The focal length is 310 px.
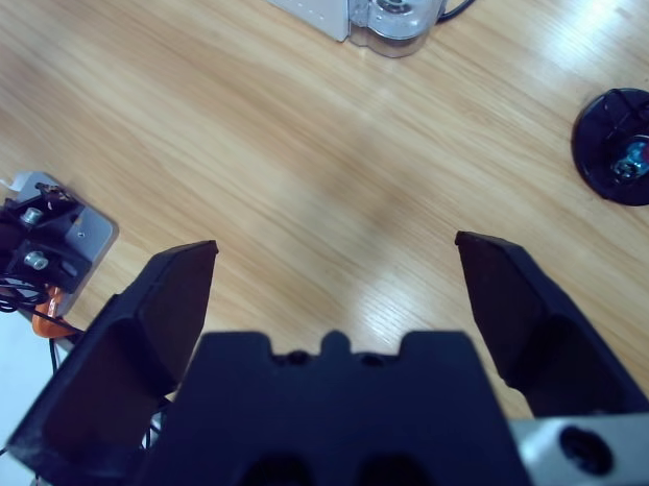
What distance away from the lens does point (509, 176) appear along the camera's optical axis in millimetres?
288

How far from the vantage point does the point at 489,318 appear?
0.10 meters

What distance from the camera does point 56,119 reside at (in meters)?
0.33

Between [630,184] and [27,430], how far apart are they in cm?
39.3

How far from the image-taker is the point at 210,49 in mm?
321

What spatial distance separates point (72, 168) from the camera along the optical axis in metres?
0.32

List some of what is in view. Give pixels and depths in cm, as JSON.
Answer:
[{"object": "bare table", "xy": [285, 140], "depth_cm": 30.7}, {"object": "black stand", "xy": [620, 149], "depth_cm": 25.7}]

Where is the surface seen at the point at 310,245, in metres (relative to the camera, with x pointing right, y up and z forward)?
(-0.013, -0.003, 0.297)

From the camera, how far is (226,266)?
0.30m

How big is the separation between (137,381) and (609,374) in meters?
0.11

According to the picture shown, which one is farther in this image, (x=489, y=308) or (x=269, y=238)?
(x=269, y=238)

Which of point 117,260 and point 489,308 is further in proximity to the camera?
point 117,260

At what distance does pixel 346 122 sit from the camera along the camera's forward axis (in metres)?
0.30

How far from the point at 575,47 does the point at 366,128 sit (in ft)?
0.71

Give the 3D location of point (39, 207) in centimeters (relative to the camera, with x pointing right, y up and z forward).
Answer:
(-26.3, 3.3, 29.0)

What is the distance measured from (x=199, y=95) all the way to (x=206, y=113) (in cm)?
1.9

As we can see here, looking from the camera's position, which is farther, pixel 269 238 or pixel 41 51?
pixel 41 51

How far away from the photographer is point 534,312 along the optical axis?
7.5 cm
